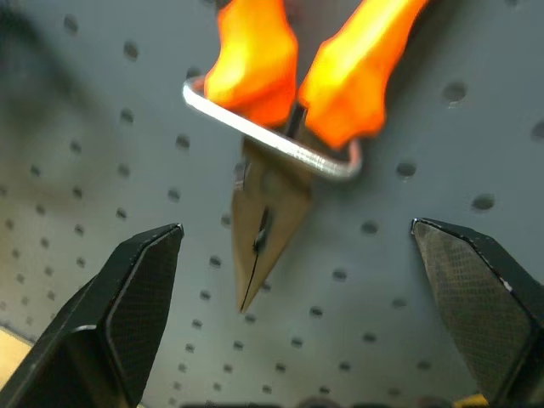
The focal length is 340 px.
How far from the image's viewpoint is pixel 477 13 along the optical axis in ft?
0.26

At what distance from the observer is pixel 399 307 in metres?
0.13

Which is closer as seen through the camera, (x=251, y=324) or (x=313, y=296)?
(x=313, y=296)

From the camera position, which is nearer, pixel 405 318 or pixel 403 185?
pixel 403 185

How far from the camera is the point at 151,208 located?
14.2 cm

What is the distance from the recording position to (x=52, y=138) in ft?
0.45

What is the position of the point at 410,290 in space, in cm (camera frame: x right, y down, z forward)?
(5.3, 3.2, 12.4)

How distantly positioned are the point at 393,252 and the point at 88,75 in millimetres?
125

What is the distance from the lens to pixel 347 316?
0.459ft

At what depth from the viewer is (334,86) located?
0.252 ft

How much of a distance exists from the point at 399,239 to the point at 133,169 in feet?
0.34

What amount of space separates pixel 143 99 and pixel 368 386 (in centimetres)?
16.0

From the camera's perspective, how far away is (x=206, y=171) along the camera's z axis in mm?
124

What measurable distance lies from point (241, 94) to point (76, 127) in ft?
0.28

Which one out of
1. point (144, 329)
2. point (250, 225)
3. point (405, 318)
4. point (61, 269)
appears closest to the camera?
point (144, 329)

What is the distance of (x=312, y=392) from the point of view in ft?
0.57

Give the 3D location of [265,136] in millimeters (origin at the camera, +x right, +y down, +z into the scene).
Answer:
(0, -18, 86)

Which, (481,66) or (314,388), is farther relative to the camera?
(314,388)

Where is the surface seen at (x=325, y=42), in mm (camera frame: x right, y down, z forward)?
(16, -45, 92)

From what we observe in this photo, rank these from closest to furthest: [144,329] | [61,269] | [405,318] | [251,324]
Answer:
[144,329]
[405,318]
[251,324]
[61,269]

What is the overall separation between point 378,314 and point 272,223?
67 mm

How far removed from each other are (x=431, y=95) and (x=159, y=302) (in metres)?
0.09

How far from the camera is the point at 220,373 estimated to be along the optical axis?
191 mm
